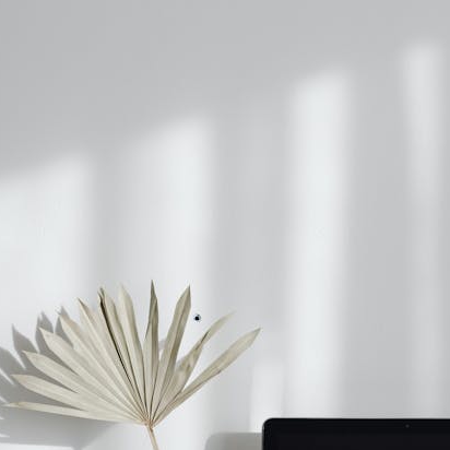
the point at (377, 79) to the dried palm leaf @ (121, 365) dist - 0.44 m
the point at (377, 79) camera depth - 1.94 m
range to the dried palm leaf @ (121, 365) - 1.89 m
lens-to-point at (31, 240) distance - 1.95 m
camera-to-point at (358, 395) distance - 1.95 m
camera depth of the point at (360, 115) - 1.94 m
